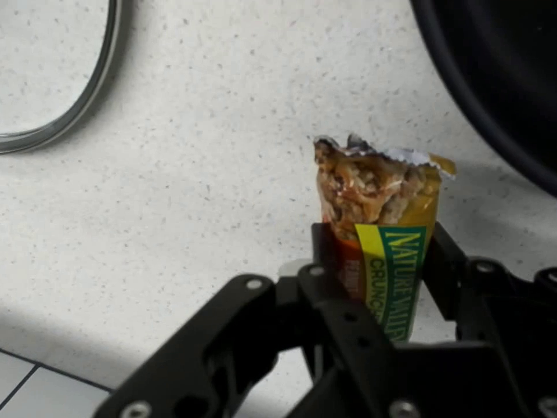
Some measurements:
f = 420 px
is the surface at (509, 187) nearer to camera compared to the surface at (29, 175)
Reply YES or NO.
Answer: YES
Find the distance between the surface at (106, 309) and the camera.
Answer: about 0.377 meters
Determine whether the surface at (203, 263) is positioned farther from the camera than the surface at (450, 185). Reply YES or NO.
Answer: YES
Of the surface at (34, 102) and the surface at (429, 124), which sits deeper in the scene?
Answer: the surface at (34, 102)
